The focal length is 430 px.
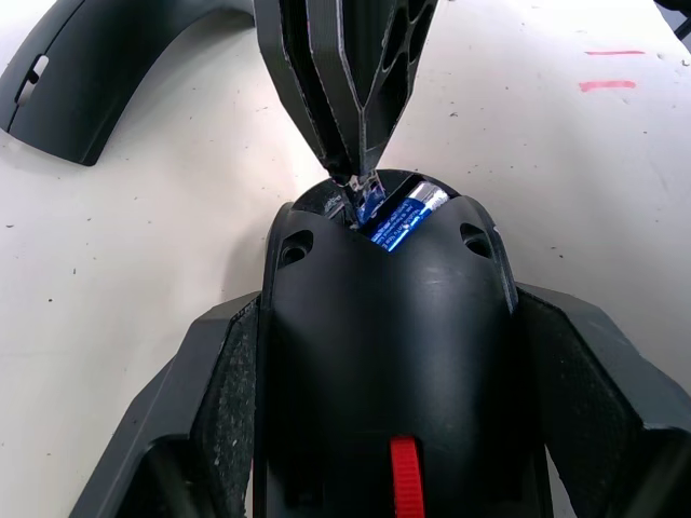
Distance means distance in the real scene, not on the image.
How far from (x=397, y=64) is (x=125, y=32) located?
0.374 ft

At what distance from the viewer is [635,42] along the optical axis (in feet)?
0.565

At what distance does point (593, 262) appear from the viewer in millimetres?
120

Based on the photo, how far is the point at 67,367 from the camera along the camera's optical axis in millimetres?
108

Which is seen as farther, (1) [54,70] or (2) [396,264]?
(1) [54,70]

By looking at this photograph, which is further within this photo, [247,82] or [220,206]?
[247,82]

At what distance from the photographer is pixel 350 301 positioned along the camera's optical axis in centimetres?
8.4

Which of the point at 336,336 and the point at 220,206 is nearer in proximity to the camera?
the point at 336,336

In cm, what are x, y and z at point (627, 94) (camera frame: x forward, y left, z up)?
(15.6, -10.5, 6.3)

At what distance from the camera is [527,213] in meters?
0.129

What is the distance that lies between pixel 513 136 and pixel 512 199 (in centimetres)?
2.8

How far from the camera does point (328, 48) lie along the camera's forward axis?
0.065 meters

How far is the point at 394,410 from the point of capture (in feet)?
0.244

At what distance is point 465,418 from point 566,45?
16.7 centimetres

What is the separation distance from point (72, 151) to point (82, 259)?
1.60 inches

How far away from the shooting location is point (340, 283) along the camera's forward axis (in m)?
0.086

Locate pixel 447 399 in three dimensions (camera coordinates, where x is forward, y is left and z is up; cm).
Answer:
(7.5, -1.8, -2.5)

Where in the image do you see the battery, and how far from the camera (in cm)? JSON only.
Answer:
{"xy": [396, 219], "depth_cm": 9.9}
